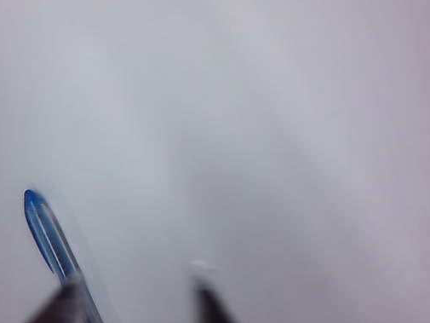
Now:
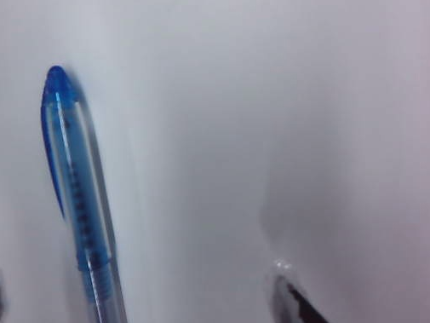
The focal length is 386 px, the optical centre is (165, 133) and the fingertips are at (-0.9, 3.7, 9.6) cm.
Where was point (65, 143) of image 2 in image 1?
[41, 225]
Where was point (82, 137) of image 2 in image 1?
[49, 220]
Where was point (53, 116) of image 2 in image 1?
[31, 214]
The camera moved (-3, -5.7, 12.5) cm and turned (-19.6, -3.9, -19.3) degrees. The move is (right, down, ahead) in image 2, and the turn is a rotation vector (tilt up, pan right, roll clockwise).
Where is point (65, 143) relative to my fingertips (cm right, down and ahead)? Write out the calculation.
Match in image 1: (41, 225)
Lens distortion: small
Without the rotation = (41, 225) rotated by (19.6, 3.9, 19.3) degrees = (69, 52)
Shift in y = 52 - 143 = -91 px
Pixels from centre = 52 - 133 = -81 px
Depth = (focal length * move down - pixels from centre * move ahead) / shift = (386 * (-5.7) - (-81) * 12.5) / (-91) = (-2200.2 - (-1012.5)) / (-91) = -1187.7 / (-91) = 13.1 cm
Right of the camera = (x - centre x) * depth / focal length = (65 - 165) * 13.1 / 386 = -3.4 cm
Down from the camera = (y - centre y) * depth / focal length = (143 - 133) * 13.1 / 386 = 0.3 cm
Offset = (right, down, depth) - fingertips = (-3.4, 0.3, 13.1) - (-0.9, 3.7, 9.6) = (-2.5, -3.4, 3.5) cm
Is that point where the fingertips would close? no
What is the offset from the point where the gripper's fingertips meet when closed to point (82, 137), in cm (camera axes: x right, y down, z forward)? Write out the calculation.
Match in image 1: (49, 220)
Lens distortion: small
Without the rotation = (49, 220) rotated by (19.6, 3.9, 19.3) degrees = (77, 50)
Shift in y = 50 - 137 = -87 px
Pixels from centre = 50 - 133 = -83 px
Depth = (focal length * move down - pixels from centre * move ahead) / shift = (386 * (-5.7) - (-83) * 12.5) / (-87) = (-2200.2 - (-1037.5)) / (-87) = -1162.7 / (-87) = 13.4 cm
Right of the camera = (x - centre x) * depth / focal length = (82 - 165) * 13.4 / 386 = -2.9 cm
Down from the camera = (y - centre y) * depth / focal length = (137 - 133) * 13.4 / 386 = 0.1 cm
Offset = (right, down, depth) - fingertips = (-2.9, 0.1, 13.4) - (-0.9, 3.7, 9.6) = (-2.0, -3.6, 3.8) cm
Is that point where the fingertips would close? no
